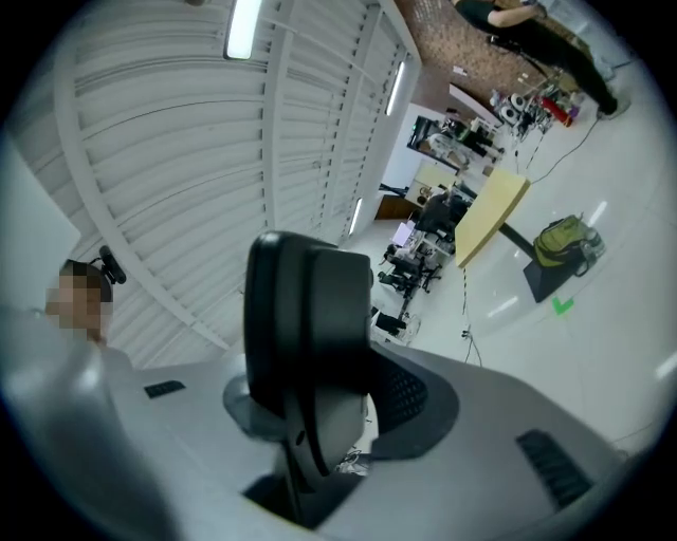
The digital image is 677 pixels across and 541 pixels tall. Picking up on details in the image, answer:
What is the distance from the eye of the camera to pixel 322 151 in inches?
92.53

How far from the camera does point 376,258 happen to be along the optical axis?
16.851ft

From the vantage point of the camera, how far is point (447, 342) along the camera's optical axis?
1529mm

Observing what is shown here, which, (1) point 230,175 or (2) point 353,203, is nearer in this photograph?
(1) point 230,175

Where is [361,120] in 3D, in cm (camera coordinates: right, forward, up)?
(42.6, 262.7, 300.3)

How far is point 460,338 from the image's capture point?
136.2 cm

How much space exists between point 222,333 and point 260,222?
2355 mm

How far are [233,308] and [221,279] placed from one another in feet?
2.713

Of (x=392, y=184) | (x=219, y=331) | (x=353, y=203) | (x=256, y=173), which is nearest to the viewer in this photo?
(x=256, y=173)

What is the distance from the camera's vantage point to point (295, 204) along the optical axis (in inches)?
103.91

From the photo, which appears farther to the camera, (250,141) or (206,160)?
(250,141)

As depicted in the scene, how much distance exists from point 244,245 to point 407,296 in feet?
13.115

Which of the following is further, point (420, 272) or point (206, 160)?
point (420, 272)

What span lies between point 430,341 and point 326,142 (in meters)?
3.481

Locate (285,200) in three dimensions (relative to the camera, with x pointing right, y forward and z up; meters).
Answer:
(-0.884, 2.364, 1.044)

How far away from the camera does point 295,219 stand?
2.877 metres

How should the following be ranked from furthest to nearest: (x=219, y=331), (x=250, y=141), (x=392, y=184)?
(x=392, y=184) > (x=219, y=331) > (x=250, y=141)

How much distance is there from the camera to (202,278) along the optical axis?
1.741 m

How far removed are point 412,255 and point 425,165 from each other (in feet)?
14.369

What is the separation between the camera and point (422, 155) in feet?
23.202

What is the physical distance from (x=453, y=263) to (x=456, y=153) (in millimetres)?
1887

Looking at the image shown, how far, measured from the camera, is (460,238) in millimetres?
985

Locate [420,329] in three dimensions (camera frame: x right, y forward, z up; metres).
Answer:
(1.358, 2.453, -1.083)
